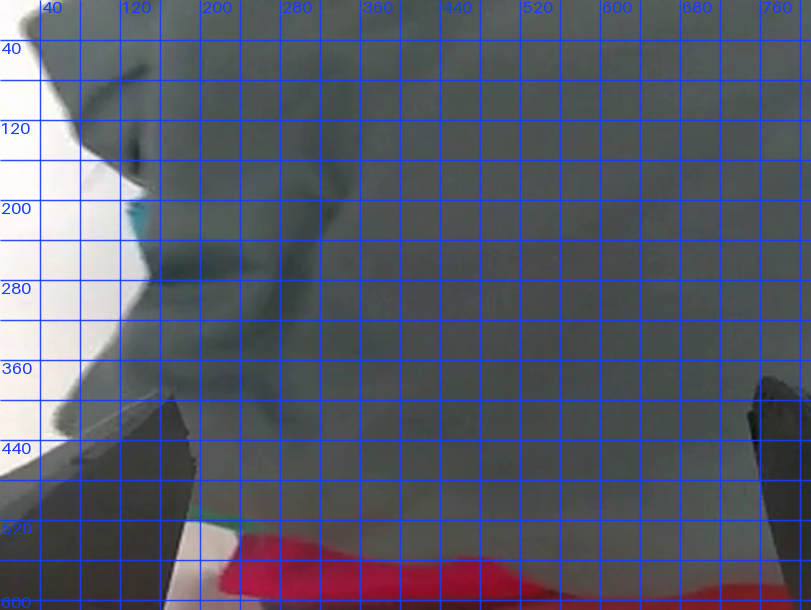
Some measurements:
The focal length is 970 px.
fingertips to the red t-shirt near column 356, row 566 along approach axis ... 34 mm
